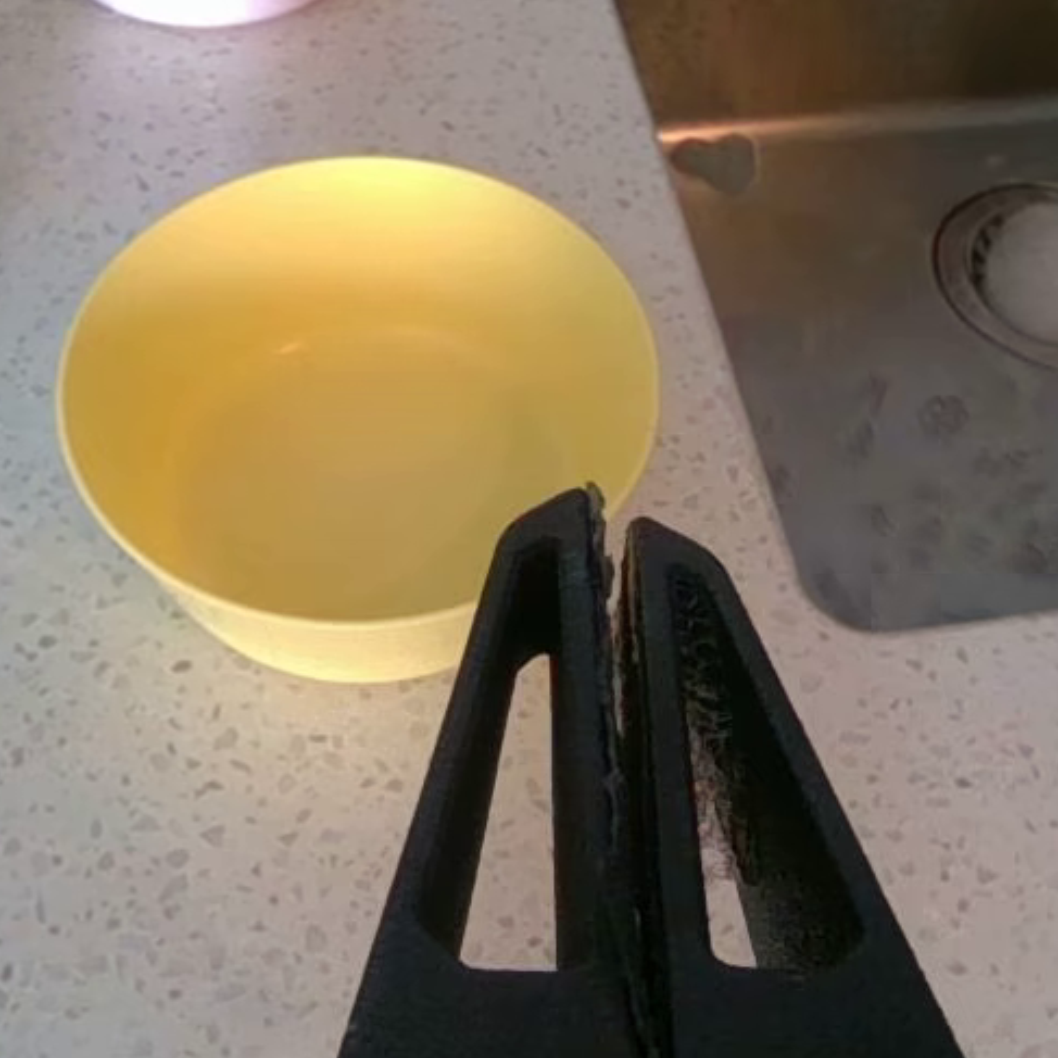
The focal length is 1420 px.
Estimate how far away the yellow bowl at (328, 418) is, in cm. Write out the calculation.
True span ≈ 12.0 cm
Edges: (159, 582), (550, 205)
Apparent span = √((550 - 159)² + (582 - 205)²) = 543 px
Depth = focal length · true span / apparent span = 1420 · 12.0 / 543 = 31.4 cm
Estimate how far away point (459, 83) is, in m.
0.390
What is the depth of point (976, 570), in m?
0.552
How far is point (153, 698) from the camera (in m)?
0.297
